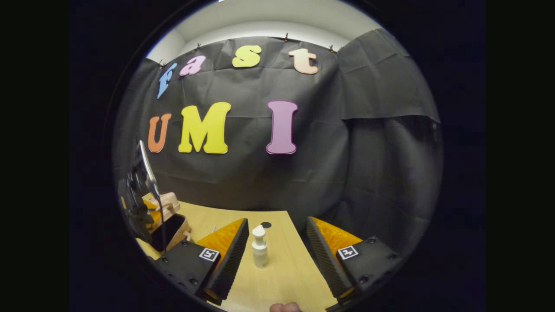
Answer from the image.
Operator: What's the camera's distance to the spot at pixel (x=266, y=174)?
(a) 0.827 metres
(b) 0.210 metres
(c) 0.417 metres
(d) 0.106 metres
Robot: a
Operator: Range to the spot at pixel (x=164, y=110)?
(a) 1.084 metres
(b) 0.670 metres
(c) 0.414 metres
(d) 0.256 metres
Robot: b
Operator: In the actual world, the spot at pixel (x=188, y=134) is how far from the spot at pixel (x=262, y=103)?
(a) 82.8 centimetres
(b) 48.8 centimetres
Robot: b
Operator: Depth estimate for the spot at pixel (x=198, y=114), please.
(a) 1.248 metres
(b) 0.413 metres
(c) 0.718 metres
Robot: c
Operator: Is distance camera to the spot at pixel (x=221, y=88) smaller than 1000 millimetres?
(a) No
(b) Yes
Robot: b
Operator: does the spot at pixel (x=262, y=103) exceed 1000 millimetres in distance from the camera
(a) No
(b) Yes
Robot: a
